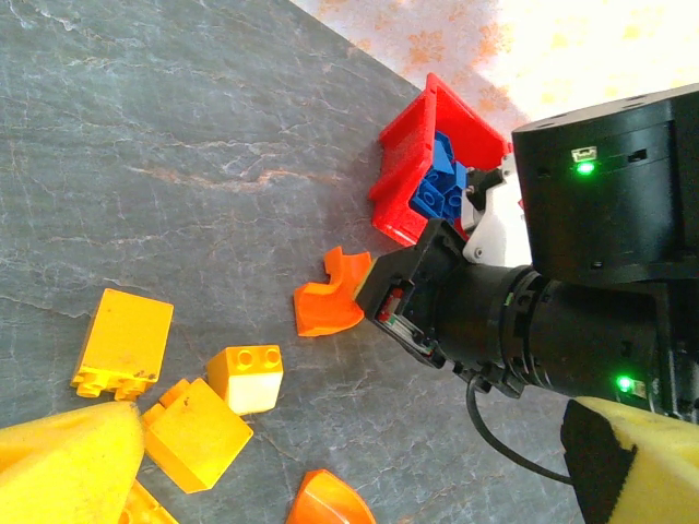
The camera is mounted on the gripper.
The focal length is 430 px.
Seen from the camera, of pixel <649, 44> and pixel <247, 288> the further one is pixel <649, 44>.
Pixel <293, 368> lies at roughly 27.4 cm from the camera.
The estimated depth of pixel <421, 302> from the camera is 23.1 cm.
In this image, the depth of pixel <268, 264> is roughly 29.8 cm.
